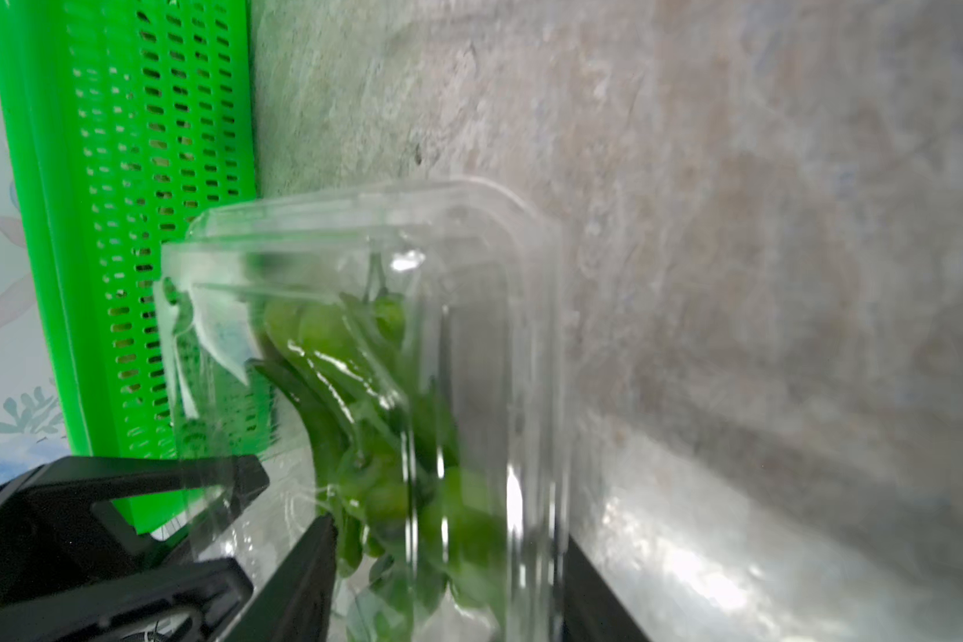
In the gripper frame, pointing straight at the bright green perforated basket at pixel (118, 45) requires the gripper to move up.
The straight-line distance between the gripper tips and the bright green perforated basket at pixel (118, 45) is 25 centimetres.
